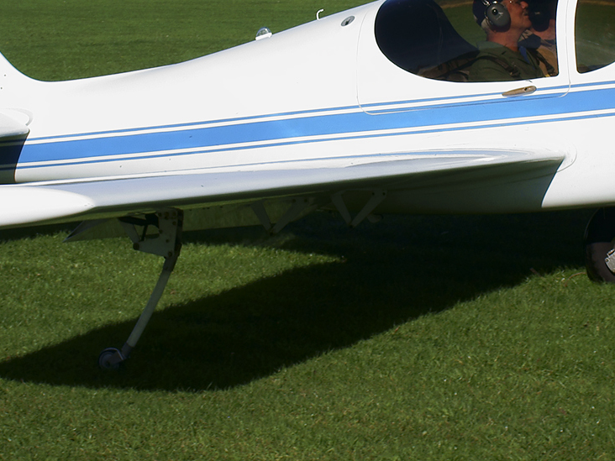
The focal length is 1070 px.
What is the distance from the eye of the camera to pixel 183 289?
763cm

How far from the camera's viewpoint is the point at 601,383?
17.9 feet

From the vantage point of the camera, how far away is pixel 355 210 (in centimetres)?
671

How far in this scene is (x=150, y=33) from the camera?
91.3 feet

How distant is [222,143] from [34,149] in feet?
4.47

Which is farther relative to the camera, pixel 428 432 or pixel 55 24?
pixel 55 24

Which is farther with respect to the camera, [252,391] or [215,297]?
[215,297]

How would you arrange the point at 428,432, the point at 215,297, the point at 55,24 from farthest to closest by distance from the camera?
the point at 55,24 > the point at 215,297 > the point at 428,432

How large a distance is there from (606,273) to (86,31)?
24.7m

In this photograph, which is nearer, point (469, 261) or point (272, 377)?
point (272, 377)

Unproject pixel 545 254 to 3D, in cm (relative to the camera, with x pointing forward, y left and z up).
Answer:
(800, -180, -18)

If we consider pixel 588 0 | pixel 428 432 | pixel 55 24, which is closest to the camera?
pixel 428 432

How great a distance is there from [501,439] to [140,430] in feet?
5.60

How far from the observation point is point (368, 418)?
5.23 m

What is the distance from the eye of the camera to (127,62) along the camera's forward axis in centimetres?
2139

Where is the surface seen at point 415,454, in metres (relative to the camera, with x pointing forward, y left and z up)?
(4.82, -0.48, -0.99)

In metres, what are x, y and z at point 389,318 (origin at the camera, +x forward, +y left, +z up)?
(6.74, -0.52, -0.55)

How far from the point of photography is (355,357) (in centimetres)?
606

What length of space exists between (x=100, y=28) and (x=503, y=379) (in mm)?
26771

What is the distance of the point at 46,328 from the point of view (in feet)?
22.3

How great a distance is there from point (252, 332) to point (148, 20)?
90.4 ft

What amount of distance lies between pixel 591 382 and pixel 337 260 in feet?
10.1

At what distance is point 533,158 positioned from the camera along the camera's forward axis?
20.3 ft
